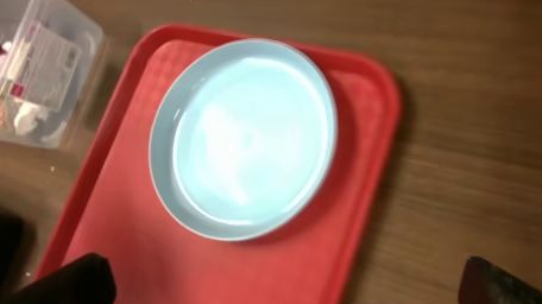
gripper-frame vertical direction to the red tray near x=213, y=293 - down
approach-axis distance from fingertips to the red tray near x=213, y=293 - 173 mm
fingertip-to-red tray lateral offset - 61 mm to the left
